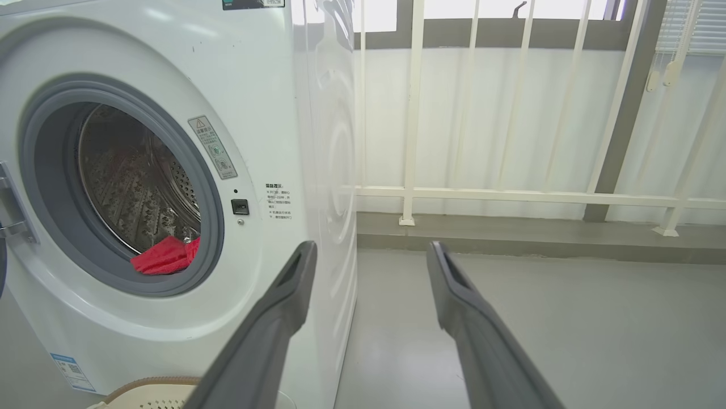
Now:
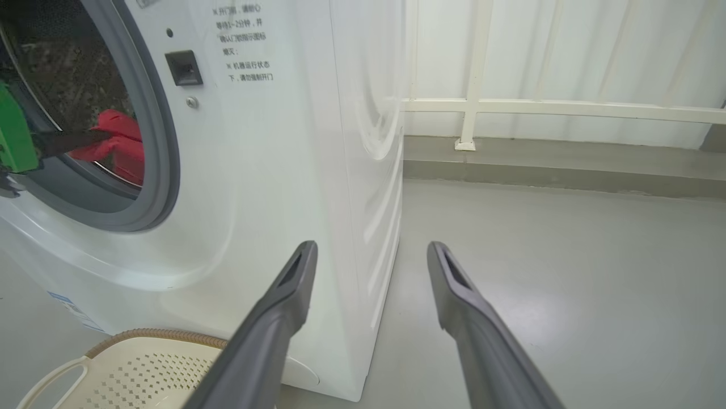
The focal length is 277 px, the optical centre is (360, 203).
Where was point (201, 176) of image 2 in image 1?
[234, 259]
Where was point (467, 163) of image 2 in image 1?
[409, 236]
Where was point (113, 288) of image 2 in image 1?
[134, 343]
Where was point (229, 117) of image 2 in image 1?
[265, 232]
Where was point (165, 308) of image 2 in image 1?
[178, 357]
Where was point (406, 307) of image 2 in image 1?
[361, 356]
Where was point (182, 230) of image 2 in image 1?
[209, 294]
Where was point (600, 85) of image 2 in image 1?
[499, 178]
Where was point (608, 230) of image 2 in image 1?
[514, 286]
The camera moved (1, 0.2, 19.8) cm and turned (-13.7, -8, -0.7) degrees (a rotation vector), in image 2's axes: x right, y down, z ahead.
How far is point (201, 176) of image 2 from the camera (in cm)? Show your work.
In image 1: (234, 259)
Lens distortion: small
Without the rotation = (234, 259) rotated by (13.7, 8, 0.7) degrees = (280, 190)
Parallax in x = 280 − 201 = 79 px
Pixels from centre = 280 − 360 = -80 px
Depth = (focal length × move right − pixels from centre × move ahead) / parallax = (277 × 1 − (-80) × 19.8) / 79 = (277 − (-1584)) / 79 = 1861 / 79 = 23.6 cm
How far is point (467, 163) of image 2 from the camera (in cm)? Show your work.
In image 1: (409, 236)
Lens distortion: small
Without the rotation = (409, 236) rotated by (13.7, 8, 0.7) degrees = (450, 170)
Parallax in x = 450 − 467 = -17 px
Pixels from centre = 450 − 360 = 90 px
Depth = (focal length × move right − pixels from centre × move ahead) / parallax = (277 × 1 − 90 × 19.8) / (-17) = (277 − 1782) / (-17) = -1505 / (-17) = 88.5 cm
